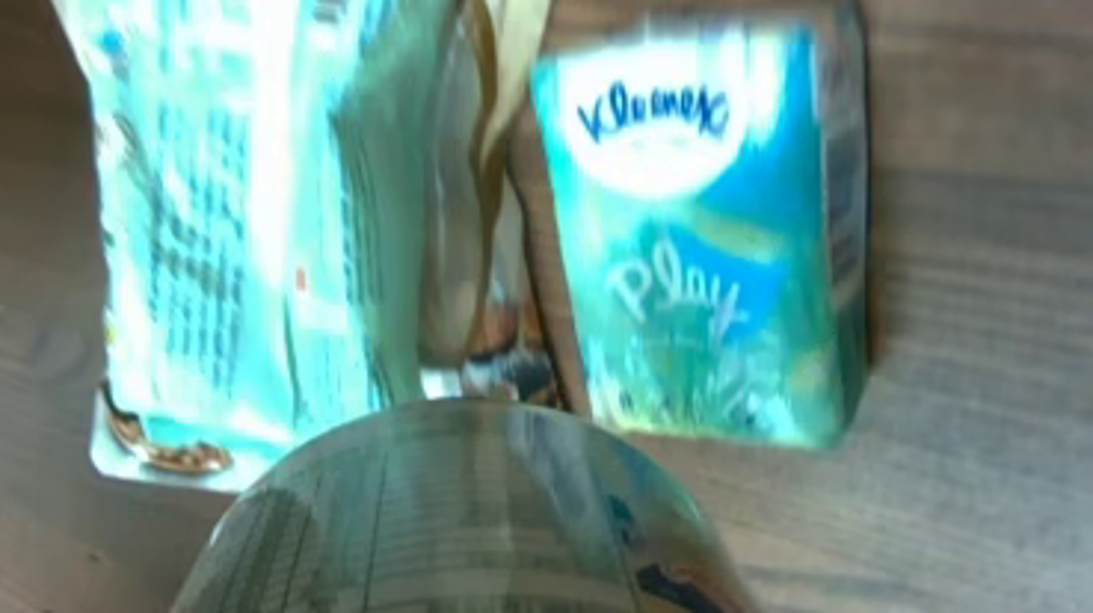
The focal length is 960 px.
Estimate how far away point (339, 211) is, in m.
0.18
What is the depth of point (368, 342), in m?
0.18
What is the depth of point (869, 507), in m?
0.20
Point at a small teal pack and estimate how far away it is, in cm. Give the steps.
Position in the image: (700, 116)
Edges: (692, 25), (743, 440)
Size in the image = √((743 − 692)² + (440 − 25)²) = 418 px
True size ≈ 7.3 cm
Distance = focal length × true size ÷ size in the image = 960 × 7.3 ÷ 418 = 16.8 cm
